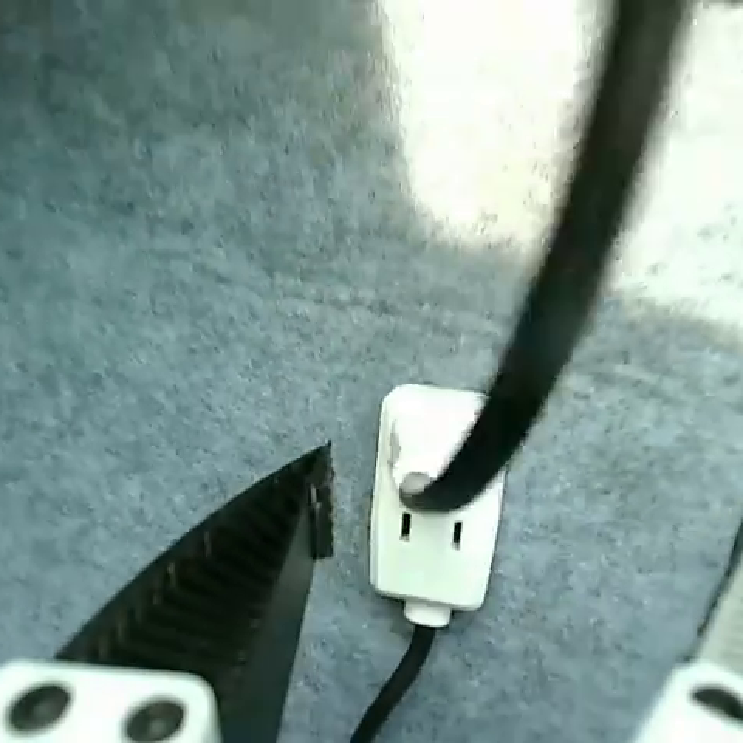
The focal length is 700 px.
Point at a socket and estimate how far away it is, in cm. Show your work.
Pixel: (435, 533)
Edge pixels: (425, 627), (448, 388)
Size in pixels = √((448 − 425)² + (627 − 388)²) = 240 px
Real size ≈ 5.9 cm
Distance from the camera = focal length × real size ÷ size in pixels = 700 × 5.9 ÷ 240 = 17.2 cm
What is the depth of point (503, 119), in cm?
16.1
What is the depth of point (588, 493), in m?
0.167
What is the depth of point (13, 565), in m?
0.210
